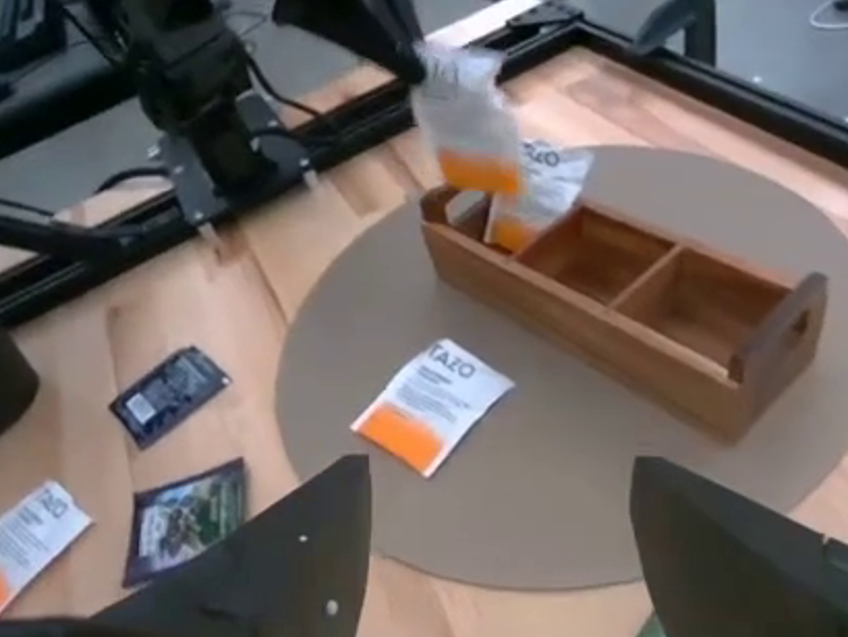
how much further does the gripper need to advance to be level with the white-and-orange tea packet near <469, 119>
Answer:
roughly 0.251 metres
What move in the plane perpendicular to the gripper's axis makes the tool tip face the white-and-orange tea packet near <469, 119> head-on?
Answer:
0.000 metres to the left, then 0.055 metres up
